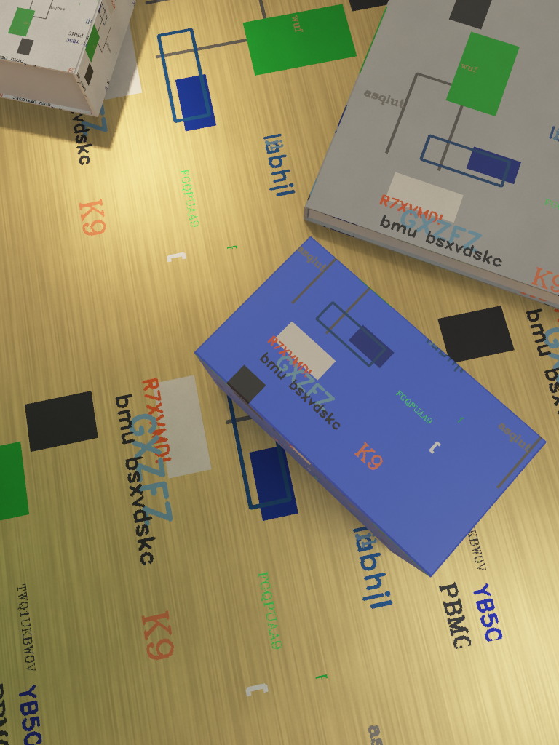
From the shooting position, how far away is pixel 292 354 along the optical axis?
0.719 ft

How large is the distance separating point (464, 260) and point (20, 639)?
296 millimetres

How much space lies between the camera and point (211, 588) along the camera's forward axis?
0.903ft

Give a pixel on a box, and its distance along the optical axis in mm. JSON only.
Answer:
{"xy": [369, 406], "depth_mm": 215}

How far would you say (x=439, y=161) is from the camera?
0.30 m

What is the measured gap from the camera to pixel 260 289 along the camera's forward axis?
22.4cm

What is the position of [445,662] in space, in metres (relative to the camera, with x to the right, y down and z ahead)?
(0.081, 0.141, 0.268)

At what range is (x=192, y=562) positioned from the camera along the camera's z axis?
0.28 meters

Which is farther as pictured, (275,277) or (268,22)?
(268,22)

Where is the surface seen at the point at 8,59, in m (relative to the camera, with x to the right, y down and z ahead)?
(-0.145, -0.167, 0.294)

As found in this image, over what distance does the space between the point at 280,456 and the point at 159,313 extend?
103 mm

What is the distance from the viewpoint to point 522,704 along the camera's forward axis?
26.4 centimetres

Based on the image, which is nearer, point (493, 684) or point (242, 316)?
point (242, 316)

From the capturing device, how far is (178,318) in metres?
0.30

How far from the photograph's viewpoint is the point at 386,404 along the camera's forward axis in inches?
8.46

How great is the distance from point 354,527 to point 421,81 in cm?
24.9

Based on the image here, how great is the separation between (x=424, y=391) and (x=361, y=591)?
0.12m

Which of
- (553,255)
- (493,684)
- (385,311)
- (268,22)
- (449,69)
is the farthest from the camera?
(268,22)
